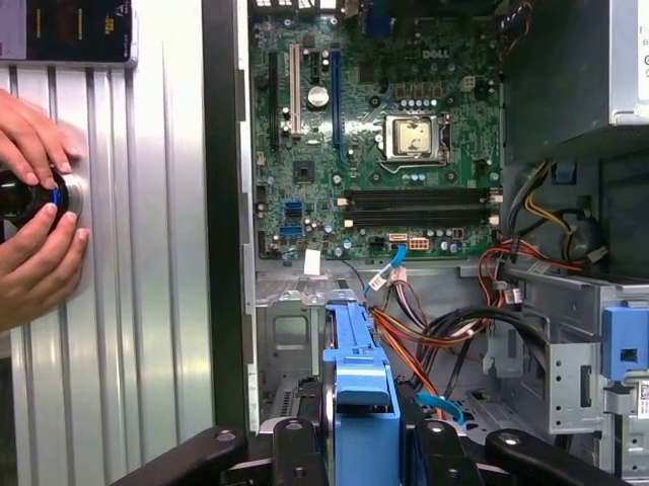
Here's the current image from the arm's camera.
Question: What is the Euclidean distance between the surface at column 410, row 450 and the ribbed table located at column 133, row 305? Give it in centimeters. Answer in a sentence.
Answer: The surface at column 410, row 450 and the ribbed table located at column 133, row 305 sit about 37.6 centimeters from each other.

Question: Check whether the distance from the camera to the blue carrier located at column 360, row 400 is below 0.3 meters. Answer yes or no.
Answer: yes

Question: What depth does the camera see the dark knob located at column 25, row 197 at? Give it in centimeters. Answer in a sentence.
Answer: The camera sees the dark knob located at column 25, row 197 at a depth of 37.0 centimeters.

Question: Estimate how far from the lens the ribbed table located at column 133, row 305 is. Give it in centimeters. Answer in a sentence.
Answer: From the lens, the ribbed table located at column 133, row 305 is about 41.9 centimeters away.

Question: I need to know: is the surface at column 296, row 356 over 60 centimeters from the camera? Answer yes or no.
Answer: no

